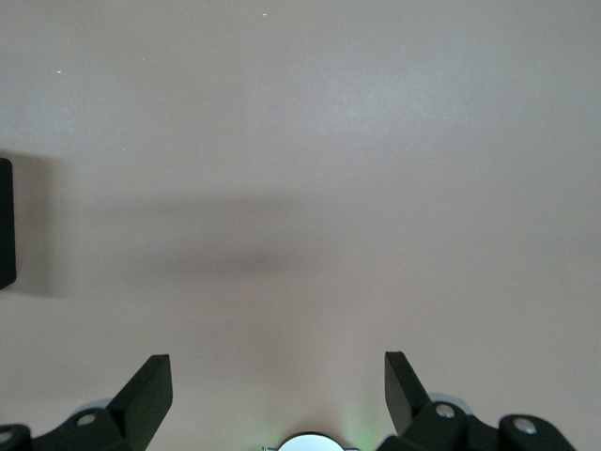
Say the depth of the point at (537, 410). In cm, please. 68 cm, roughly.
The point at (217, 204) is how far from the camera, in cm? Around 61 cm.
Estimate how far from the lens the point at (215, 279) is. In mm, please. Roughly 643 mm.
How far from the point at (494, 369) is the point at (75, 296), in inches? They're about 31 in apart.
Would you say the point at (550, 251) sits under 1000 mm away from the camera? yes
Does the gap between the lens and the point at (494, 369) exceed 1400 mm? no
